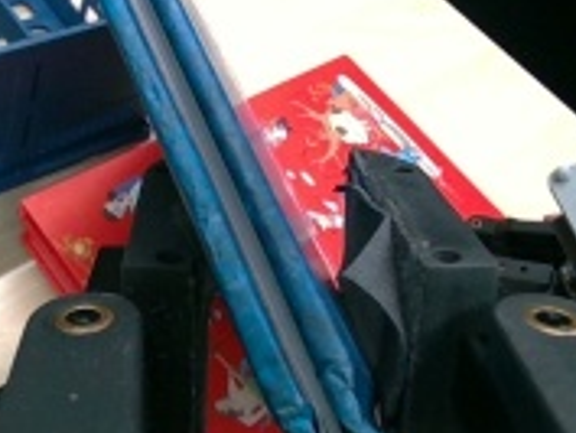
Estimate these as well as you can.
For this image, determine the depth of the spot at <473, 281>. 7.9 cm or so.
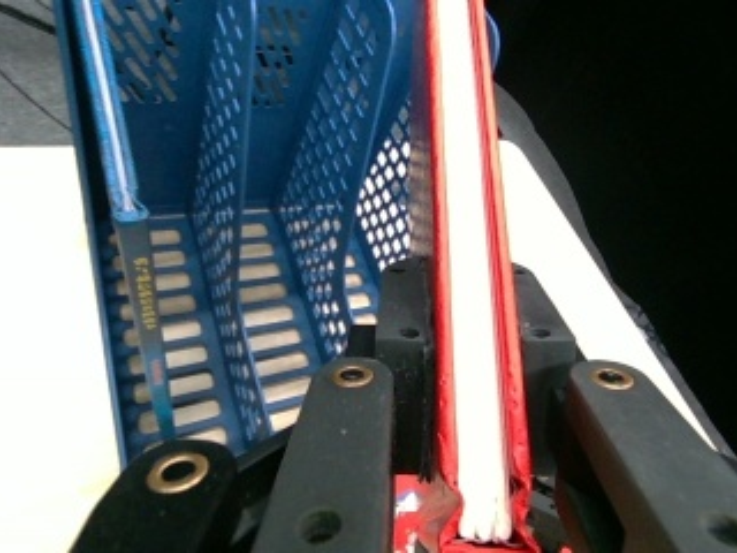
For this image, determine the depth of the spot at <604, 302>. 63.5 cm or so.
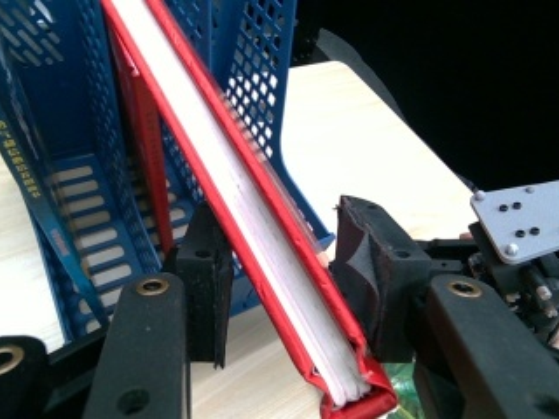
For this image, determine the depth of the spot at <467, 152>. 130.0 cm or so.
